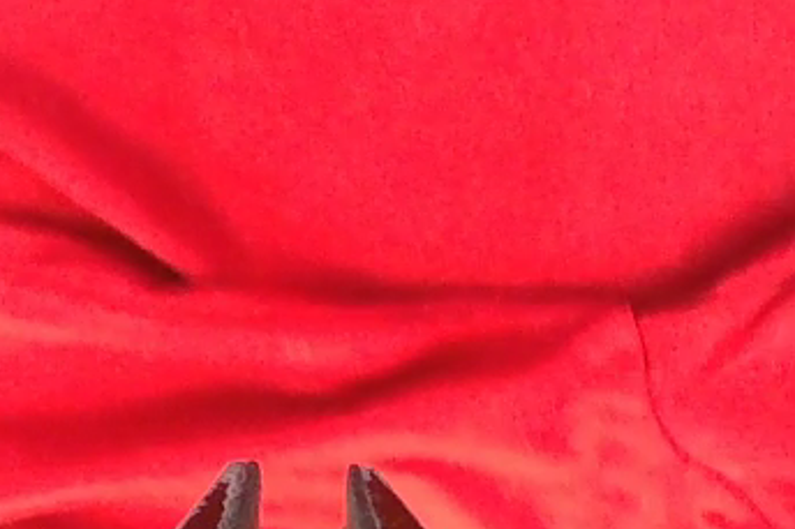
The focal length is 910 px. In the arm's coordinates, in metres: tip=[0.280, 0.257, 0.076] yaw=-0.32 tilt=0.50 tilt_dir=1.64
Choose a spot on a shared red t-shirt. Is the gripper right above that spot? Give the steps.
Shared red t-shirt: pixel (301, 84)
Going straight down, the gripper lands at: (349, 365)
Error right in the image: about -0.011 m
Error up in the image: about 0.058 m
Image right, in the arm's axes = (cos(yaw), sin(yaw)) = (cos(-0.32), sin(-0.32)) = (0.949, -0.315)
Image up, in the arm's axes = (-sin(yaw), cos(yaw)) = (0.315, 0.949)
Move = error right * image right + error up * image up = -0.011 * (0.949, -0.315) + 0.058 * (0.315, 0.949) = (0.008, 0.059) m
Target = tip + move = (0.280, 0.257) + (0.008, 0.059) = (0.288, 0.316) m
Distance to move = sqrt(0.008^2 + 0.059^2) = 0.060 m
Lined up (within 0.02 m)? 0.060 >= 0.02, so no
